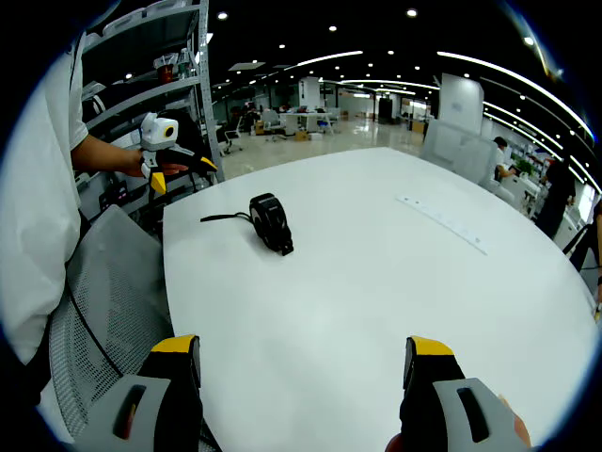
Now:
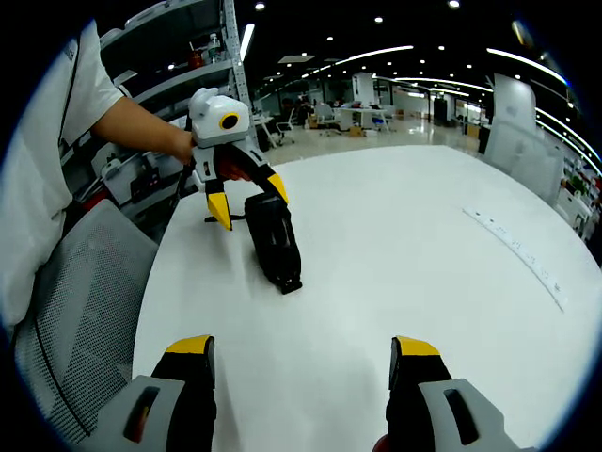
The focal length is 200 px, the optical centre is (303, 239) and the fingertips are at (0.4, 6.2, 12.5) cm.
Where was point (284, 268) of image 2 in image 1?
[283, 239]
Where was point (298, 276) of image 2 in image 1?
[291, 244]
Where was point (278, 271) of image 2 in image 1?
[279, 241]
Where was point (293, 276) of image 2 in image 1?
[288, 244]
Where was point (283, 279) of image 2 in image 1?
[282, 246]
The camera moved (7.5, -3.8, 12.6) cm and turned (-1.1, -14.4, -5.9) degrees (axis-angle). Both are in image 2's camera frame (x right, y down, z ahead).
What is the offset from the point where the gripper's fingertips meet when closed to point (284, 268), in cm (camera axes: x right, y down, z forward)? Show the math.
Same point in image 1: (283, 239)
Lens distortion: small
With the camera's turn undone = (283, 239) rotated by (1.1, 14.4, 5.9) degrees = (334, 236)
Shift in x = 334 − 284 = 50 px
Pixels from centre = 334 − 303 = 31 px
Depth = (focal length × move right − pixels from centre × move ahead) ÷ shift = (200 × 7.5 − 31 × 12.6) ÷ 50 = (1500 − 390.6) ÷ 50 = 1109.4 ÷ 50 = 22.2 cm
Right of the camera = (x − centre x) × depth ÷ focal length = (284 − 303) × 22.2 ÷ 200 = -2.1 cm
Down from the camera = (y − centre y) × depth ÷ focal length = (268 − 239) × 22.2 ÷ 200 = 3.2 cm
From the fingertips = (right, down, depth) − fingertips = (-2.1, 3.2, 22.2) − (0.4, 6.2, 12.5) = (-2.5, -3.0, 9.7) cm
Between the fingers? no
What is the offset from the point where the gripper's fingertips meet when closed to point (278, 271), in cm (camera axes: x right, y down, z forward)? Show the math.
Same point in image 1: (279, 241)
Lens distortion: small
With the camera's turn undone = (279, 241) rotated by (1.1, 14.4, 5.9) degrees = (330, 237)
Shift in x = 330 − 278 = 52 px
Pixels from centre = 330 − 303 = 27 px
Depth = (focal length × move right − pixels from centre × move ahead) ÷ shift = (200 × 7.5 − 27 × 12.6) ÷ 52 = (1500 − 340.2) ÷ 52 = 1159.8 ÷ 52 = 22.3 cm
Right of the camera = (x − centre x) × depth ÷ focal length = (278 − 303) × 22.3 ÷ 200 = -2.8 cm
Down from the camera = (y − centre y) × depth ÷ focal length = (271 − 239) × 22.3 ÷ 200 = 3.6 cm
From the fingertips = (right, down, depth) − fingertips = (-2.8, 3.6, 22.3) − (0.4, 6.2, 12.5) = (-3.2, -2.6, 9.8) cm
Between the fingers? no
